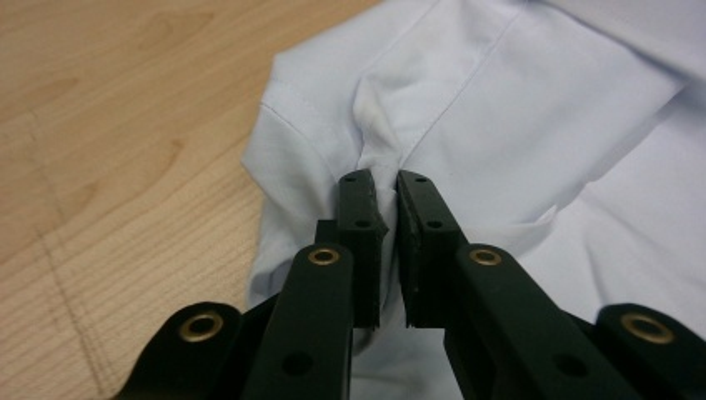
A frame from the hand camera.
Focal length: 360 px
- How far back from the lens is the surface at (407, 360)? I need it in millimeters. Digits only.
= 89
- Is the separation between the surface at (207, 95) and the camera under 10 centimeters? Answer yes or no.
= no
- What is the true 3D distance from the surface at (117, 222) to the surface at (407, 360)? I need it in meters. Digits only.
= 0.11
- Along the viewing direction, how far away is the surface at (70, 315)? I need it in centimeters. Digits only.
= 11
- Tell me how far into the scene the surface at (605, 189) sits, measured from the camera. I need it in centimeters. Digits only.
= 11
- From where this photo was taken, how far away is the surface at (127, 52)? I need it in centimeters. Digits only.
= 16
